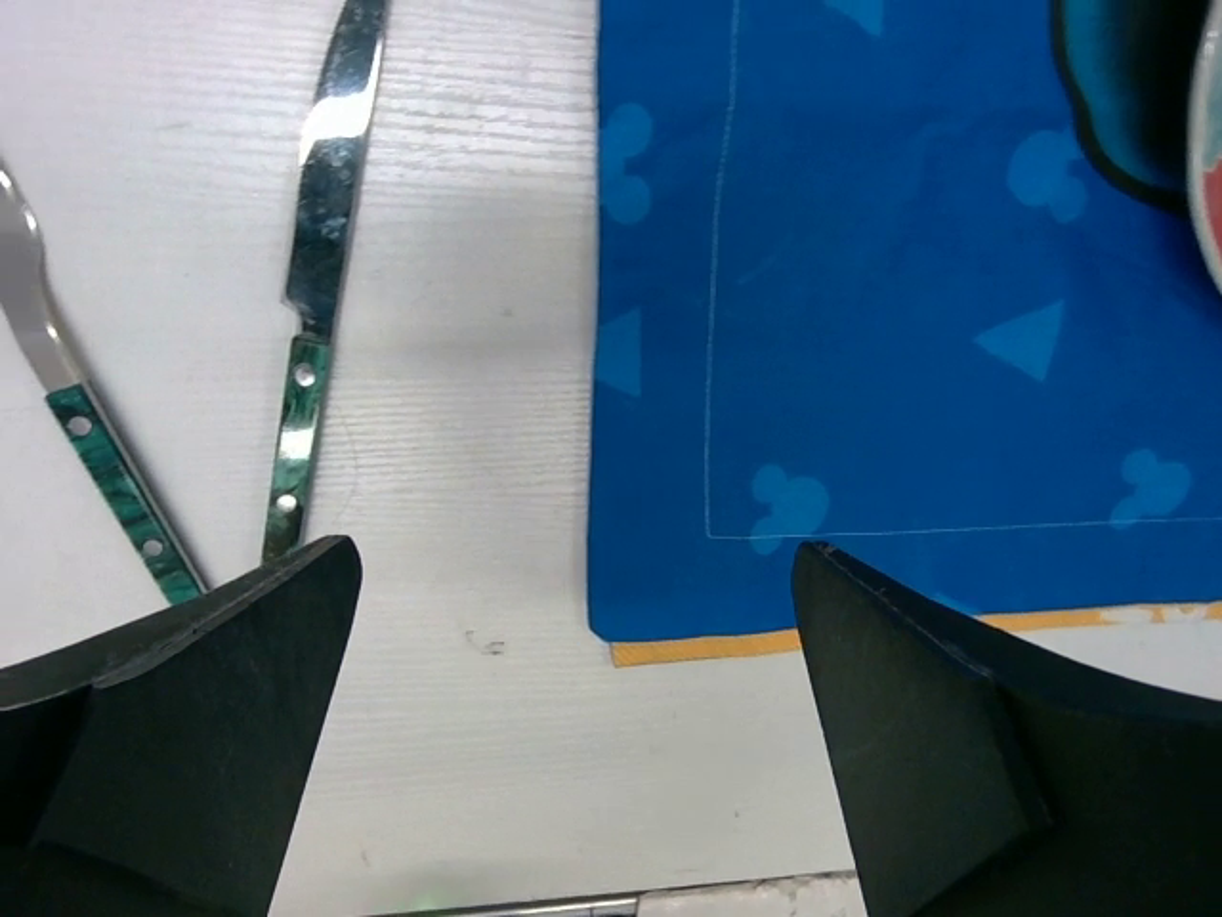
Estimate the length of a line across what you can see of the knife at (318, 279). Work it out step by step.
True size ≈ 1.6 cm
Endpoints: (289, 274), (342, 283)
Size in pixels = sqrt((342 - 289)^2 + (283 - 274)^2) = 54 px
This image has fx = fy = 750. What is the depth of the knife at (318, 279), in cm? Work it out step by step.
Depth = focal length * true size / size in pixels = 750 * 1.6 / 54 = 22.2 cm
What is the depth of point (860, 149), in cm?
24.3
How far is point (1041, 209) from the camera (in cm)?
25.7
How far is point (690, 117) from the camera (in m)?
0.233
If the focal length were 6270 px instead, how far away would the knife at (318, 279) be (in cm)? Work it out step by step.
Depth = focal length * true size / size in pixels = 6270 * 1.6 / 54 = 185.8 cm
